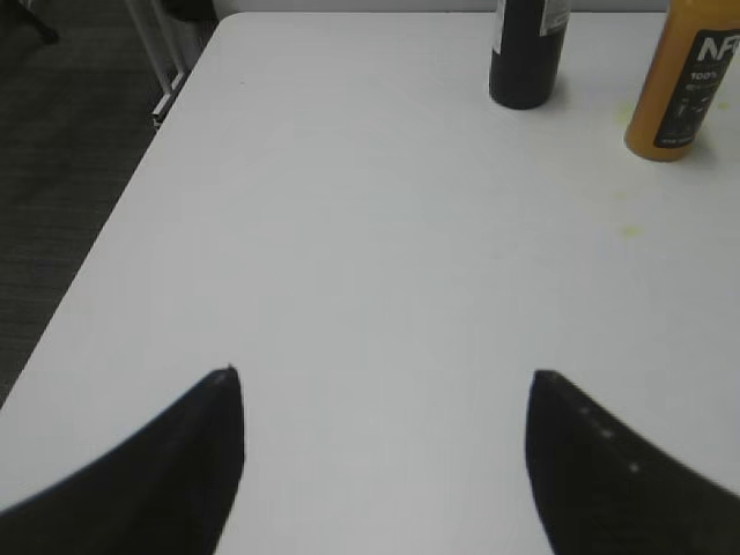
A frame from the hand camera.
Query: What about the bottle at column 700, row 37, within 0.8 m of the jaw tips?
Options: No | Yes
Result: Yes
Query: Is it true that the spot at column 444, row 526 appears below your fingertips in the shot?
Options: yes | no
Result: yes
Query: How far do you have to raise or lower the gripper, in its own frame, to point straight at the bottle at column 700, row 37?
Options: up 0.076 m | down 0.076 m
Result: up 0.076 m
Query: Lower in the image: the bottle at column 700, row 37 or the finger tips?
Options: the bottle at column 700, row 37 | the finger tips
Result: the finger tips
